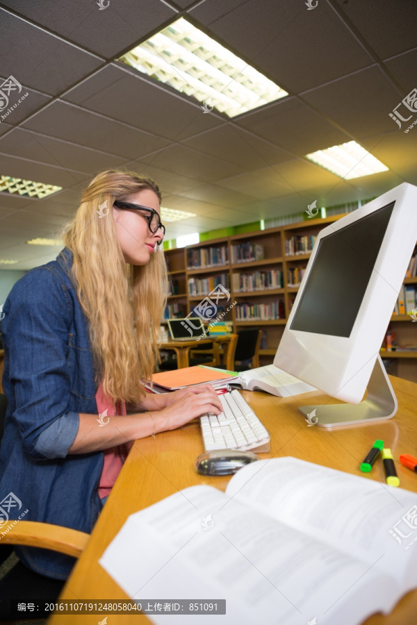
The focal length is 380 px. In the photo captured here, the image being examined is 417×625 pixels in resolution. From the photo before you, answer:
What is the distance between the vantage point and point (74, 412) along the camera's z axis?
0.75 metres

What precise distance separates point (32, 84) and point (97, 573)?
3.08m

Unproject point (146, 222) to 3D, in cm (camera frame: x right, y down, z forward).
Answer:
(-17, -24, 105)

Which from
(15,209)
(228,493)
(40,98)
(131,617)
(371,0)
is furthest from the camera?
(15,209)

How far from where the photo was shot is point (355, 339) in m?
0.69

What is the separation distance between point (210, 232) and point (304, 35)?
18.6 ft

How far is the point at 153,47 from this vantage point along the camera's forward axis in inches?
96.2

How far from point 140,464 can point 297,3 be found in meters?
2.42

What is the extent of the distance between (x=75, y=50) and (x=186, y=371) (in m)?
2.13

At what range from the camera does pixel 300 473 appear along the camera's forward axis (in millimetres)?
513

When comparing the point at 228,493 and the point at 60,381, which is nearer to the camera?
the point at 228,493

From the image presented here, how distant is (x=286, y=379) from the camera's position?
125 cm

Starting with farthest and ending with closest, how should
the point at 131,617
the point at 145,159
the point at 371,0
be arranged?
the point at 145,159 → the point at 371,0 → the point at 131,617

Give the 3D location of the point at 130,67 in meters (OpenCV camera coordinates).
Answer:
(-0.52, -1.62, 2.54)

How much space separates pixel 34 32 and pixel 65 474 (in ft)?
7.93

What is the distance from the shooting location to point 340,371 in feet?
2.30

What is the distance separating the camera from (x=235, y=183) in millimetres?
4828

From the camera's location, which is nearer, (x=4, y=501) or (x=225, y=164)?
(x=4, y=501)

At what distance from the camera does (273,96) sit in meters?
3.02

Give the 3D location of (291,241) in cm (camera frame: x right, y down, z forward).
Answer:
(113, -97, 524)

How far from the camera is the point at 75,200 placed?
5.09 m

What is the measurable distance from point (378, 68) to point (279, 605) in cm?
319

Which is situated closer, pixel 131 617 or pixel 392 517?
pixel 131 617
